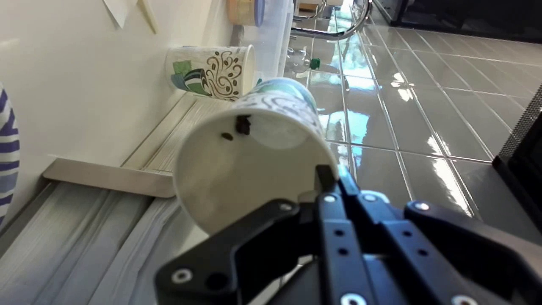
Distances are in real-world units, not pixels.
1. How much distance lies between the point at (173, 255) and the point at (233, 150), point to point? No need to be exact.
94mm.
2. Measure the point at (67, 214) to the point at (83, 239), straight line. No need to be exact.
27mm.
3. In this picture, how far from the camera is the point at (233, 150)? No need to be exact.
220mm.
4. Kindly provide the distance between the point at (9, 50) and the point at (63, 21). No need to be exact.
55mm.
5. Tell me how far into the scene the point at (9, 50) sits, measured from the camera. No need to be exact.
207mm.
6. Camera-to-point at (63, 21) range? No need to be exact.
248mm.
